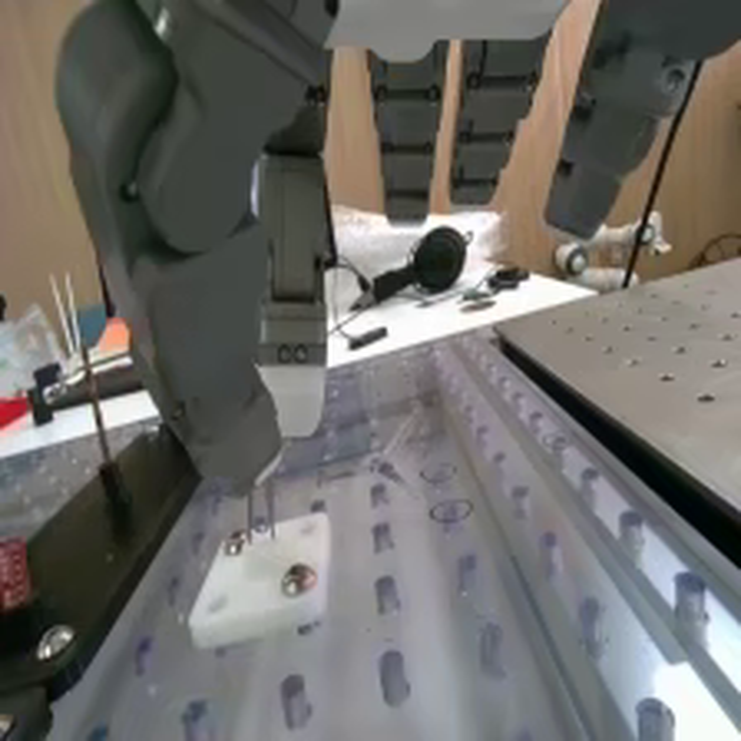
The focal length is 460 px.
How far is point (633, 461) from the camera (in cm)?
17.8
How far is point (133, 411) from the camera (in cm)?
68.5
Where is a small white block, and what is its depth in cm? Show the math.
Location: (243, 597)
Edge pixels: (195, 600), (330, 564)
Size in the image = √((330 - 195)² + (600 - 564)²) = 140 px
Real size ≈ 4.1 cm
Depth = focal length × real size / size in the image = 460 × 4.1 / 140 = 13.5 cm
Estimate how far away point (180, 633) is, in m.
0.136
